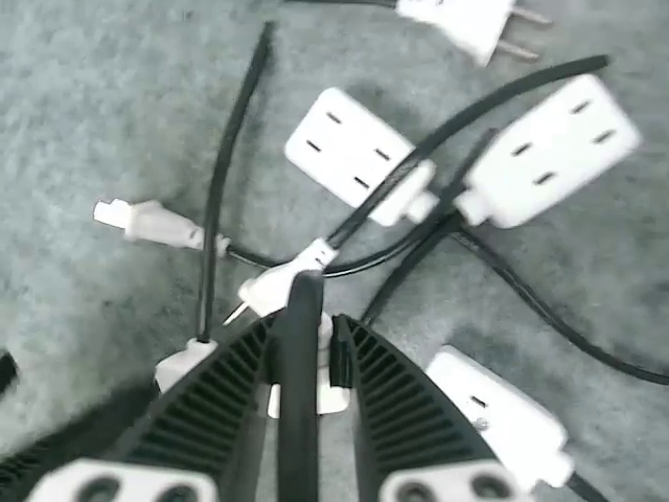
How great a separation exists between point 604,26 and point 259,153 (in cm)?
13.6

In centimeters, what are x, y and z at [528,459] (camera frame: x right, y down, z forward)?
(6.1, 6.9, 15.7)

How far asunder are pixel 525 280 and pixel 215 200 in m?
0.124

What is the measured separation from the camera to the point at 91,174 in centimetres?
21.1

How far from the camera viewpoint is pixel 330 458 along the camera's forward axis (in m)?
0.192

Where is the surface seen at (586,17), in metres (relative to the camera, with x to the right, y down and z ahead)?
(0.086, -0.084, 0.168)

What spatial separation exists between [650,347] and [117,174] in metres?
0.223

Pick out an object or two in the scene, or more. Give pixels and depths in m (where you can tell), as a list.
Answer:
- white two-prong plug (274,290): 0.181 m
- black cord (385,297)

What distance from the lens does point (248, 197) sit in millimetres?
197

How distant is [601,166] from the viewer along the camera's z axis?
0.152m

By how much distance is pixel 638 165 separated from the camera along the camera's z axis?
16.7 cm

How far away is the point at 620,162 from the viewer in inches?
6.60

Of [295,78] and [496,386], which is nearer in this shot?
[496,386]

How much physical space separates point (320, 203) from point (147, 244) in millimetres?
80

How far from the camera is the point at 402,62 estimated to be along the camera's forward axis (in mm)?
182

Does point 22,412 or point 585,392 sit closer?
point 585,392

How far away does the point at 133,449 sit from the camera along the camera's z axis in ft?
0.255

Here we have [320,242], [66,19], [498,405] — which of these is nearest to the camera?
[498,405]
